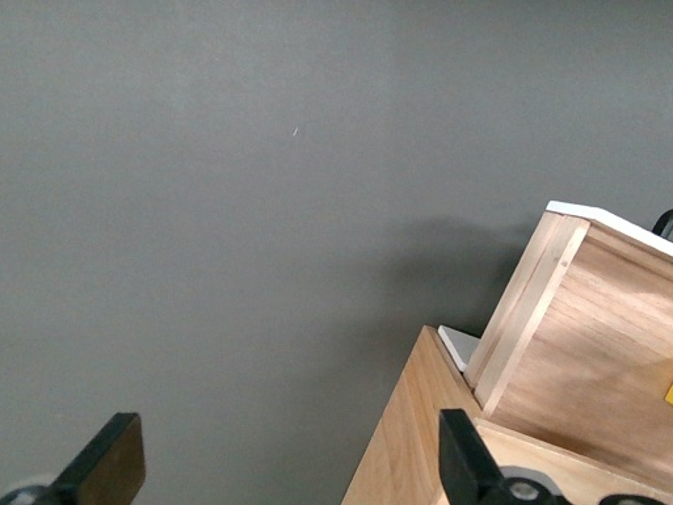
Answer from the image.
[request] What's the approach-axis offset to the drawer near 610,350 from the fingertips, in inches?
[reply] 11.3 inches.
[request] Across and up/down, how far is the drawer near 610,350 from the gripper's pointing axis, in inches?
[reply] Right: 10.5 inches / down: 2.0 inches.
